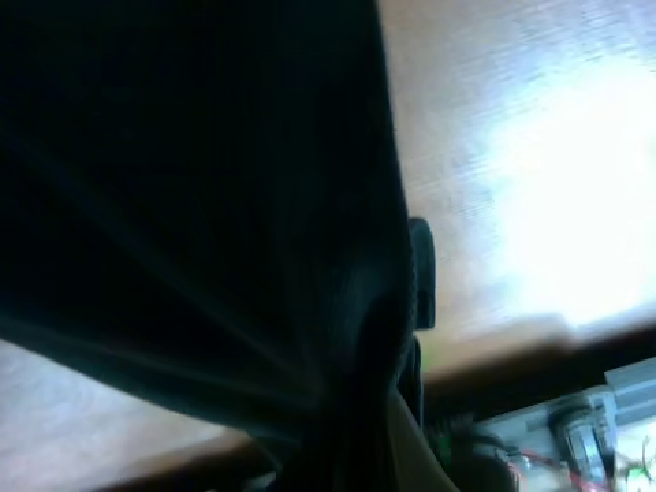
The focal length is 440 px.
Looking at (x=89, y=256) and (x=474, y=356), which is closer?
(x=89, y=256)

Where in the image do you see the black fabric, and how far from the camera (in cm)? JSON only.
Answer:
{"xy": [200, 205], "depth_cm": 19.8}

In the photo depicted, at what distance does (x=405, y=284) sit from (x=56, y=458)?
0.798 feet

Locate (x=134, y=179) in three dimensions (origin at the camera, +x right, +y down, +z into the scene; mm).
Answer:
(-81, -28, 193)

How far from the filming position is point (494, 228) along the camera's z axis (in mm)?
207

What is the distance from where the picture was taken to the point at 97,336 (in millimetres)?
223

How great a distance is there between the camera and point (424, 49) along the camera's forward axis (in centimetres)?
16.4

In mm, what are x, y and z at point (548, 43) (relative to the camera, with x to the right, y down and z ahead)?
(85, -78, 163)

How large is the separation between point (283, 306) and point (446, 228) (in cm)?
8.5

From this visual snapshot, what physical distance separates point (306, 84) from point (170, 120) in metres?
0.06

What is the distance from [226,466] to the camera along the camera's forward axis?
0.29 meters

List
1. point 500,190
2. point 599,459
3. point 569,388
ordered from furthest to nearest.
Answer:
1. point 599,459
2. point 569,388
3. point 500,190

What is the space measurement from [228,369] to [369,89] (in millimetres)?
146

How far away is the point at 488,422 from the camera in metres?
0.24

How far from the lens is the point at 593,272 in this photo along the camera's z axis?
0.23 meters

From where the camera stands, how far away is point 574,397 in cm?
23.6

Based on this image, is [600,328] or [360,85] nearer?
[360,85]

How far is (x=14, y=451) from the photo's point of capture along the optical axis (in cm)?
27.4
